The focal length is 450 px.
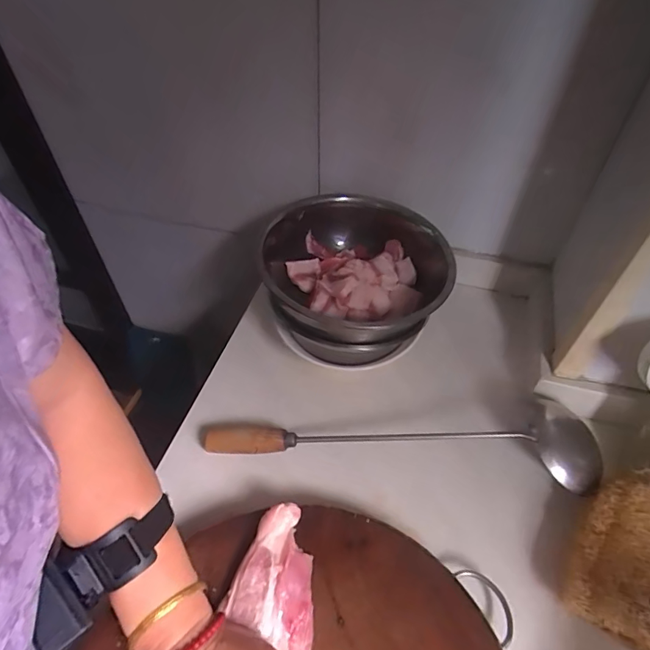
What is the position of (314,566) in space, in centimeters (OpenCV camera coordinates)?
(-0.9, 21.0, 38.7)

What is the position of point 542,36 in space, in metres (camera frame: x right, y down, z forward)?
(0.285, -0.378, 0.583)

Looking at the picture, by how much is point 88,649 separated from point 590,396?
53.6 cm

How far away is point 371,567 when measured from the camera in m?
0.387

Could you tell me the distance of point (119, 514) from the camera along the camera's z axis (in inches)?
12.06

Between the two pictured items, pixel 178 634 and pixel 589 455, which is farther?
pixel 589 455

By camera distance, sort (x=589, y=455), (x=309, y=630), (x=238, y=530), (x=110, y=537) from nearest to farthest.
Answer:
(x=110, y=537), (x=309, y=630), (x=238, y=530), (x=589, y=455)

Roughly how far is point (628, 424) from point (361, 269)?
1.179 feet

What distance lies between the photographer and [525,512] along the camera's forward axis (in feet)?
1.771

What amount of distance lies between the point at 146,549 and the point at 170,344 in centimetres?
64.1

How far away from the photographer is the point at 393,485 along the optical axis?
468 millimetres

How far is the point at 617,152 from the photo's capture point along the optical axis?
529 millimetres

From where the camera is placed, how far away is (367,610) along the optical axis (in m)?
0.366

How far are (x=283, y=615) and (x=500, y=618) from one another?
0.610 ft

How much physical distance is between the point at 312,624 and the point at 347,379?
0.278 m

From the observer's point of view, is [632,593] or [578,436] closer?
[632,593]

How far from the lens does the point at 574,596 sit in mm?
376

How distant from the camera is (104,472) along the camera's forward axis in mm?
305

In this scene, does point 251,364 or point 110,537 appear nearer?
point 110,537

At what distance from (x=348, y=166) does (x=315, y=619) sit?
1.946 ft

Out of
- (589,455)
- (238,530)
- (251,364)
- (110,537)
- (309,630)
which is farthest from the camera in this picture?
(251,364)

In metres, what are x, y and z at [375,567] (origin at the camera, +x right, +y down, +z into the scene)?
(0.044, 0.211, 0.387)

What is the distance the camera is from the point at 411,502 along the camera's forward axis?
46.4 centimetres
